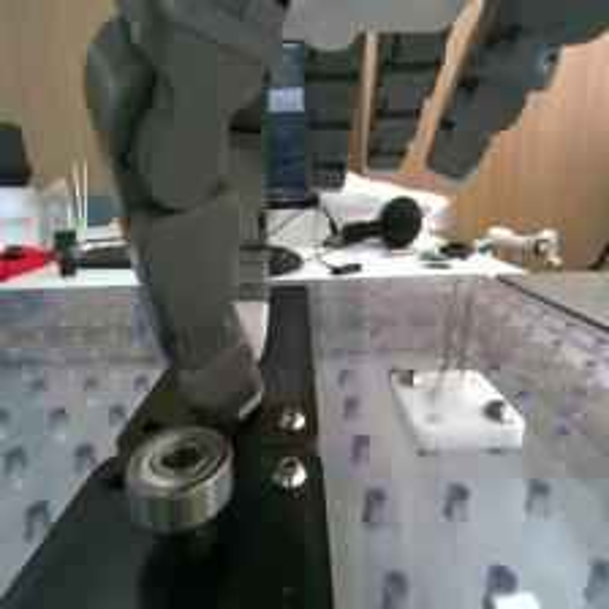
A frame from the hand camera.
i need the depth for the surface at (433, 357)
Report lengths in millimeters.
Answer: 198
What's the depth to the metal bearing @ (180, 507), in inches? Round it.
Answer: 3
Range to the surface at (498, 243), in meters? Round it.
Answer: 2.32
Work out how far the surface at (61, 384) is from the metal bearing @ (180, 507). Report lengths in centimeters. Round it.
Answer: 14
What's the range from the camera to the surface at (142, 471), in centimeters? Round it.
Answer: 8
